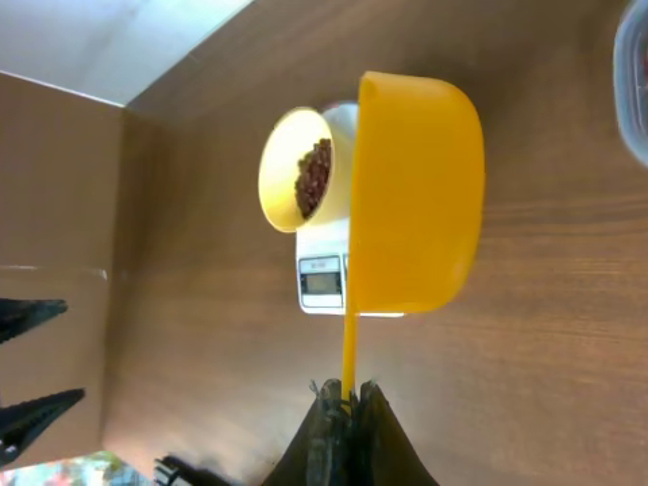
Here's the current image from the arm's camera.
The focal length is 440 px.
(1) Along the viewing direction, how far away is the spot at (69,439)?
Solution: Approximately 99.7 centimeters
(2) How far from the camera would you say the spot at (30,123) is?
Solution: Approximately 99.7 centimeters
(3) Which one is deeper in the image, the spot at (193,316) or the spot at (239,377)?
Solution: The spot at (193,316)
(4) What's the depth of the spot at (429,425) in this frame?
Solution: Approximately 38.6 centimeters
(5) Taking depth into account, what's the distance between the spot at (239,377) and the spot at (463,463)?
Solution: Approximately 35.2 centimeters
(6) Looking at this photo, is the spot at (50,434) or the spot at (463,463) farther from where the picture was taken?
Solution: The spot at (50,434)
